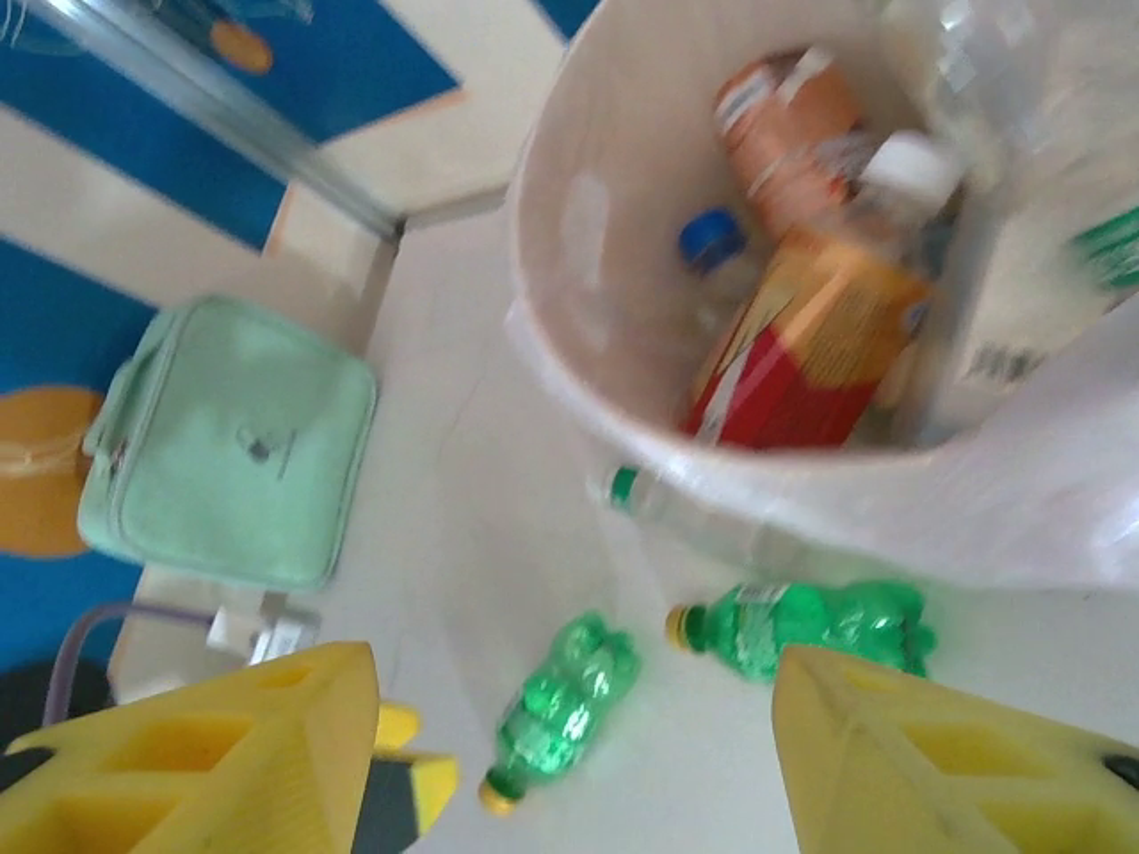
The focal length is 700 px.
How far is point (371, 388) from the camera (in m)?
0.783
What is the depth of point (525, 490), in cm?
62.1
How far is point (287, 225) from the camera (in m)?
0.842
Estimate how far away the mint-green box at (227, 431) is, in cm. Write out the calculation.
Real size ≈ 25.7 cm
Edge pixels: (194, 573), (257, 307)
Size in pixels = sqrt((257 - 194)^2 + (573 - 307)^2) = 273 px
Depth = focal length * real size / size in pixels = 700 * 25.7 / 273 = 65.9 cm
